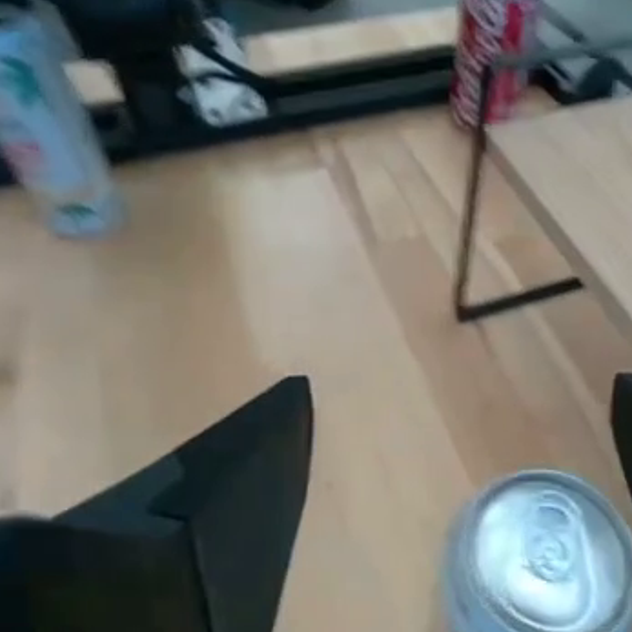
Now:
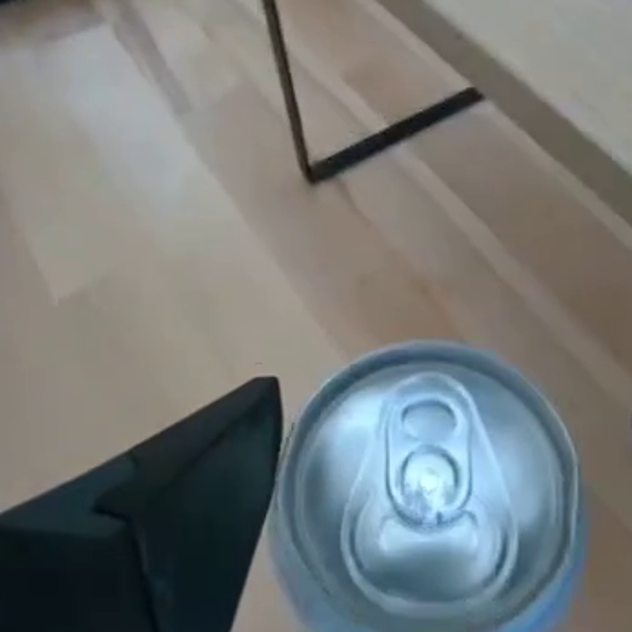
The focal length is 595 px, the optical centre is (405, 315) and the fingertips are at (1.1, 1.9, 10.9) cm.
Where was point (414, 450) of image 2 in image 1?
[541, 534]
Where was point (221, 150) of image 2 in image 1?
[395, 281]
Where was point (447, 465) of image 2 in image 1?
[560, 547]
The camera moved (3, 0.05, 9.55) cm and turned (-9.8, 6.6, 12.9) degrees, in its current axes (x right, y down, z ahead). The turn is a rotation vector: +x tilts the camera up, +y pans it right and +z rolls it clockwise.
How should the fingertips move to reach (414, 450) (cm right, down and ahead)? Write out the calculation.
Same point in image 1: (541, 534)
Lens distortion: small
Corrected for the turn = (541, 534) rotated by (9.8, -6.6, -12.9) degrees = (498, 396)
Parallax in x = 498 − 414 = 84 px
Pixels from centre = 498 − 405 = 93 px
Depth = (focal length × move right − pixels from centre × move ahead) / parallax = (595 × 3 − 93 × 9.55) / 84 = (1785 − 888.15) / 84 = 896.85 / 84 = 10.7 cm
Right of the camera = (x − centre x) × depth / focal length = (414 − 405) × 10.7 / 595 = 0.2 cm
Down from the camera = (y − centre y) × depth / focal length = (450 − 315) × 10.7 / 595 = 2.4 cm
Offset = (right, down, depth) − fingertips = (0.2, 2.4, 10.7) − (1.1, 1.9, 10.9) = (-0.9, 0.5, -0.2) cm
Is that point where the fingertips would close? yes
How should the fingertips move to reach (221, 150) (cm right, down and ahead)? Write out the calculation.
Same point in image 1: (395, 281)
Lens distortion: small
Corrected for the turn = (395, 281) rotated by (9.8, -6.6, -12.9) degrees = (306, 188)
Parallax in x = 306 − 221 = 85 px
Pixels from centre = 306 − 405 = -99 px
Depth = (focal length × move right − pixels from centre × move ahead) / parallax = (595 × 3 − (-99) × 9.55) / 85 = (1785 − (-945.45)) / 85 = 2730.45 / 85 = 32.1 cm
Right of the camera = (x − centre x) × depth / focal length = (221 − 405) × 32.1 / 595 = -9.9 cm
Down from the camera = (y − centre y) × depth / focal length = (150 − 315) × 32.1 / 595 = -8.9 cm
Offset = (right, down, depth) − fingertips = (-9.9, -8.9, 32.1) − (1.1, 1.9, 10.9) = (-11.0, -10.8, 21.2) cm
Is that point where the fingertips would close? no
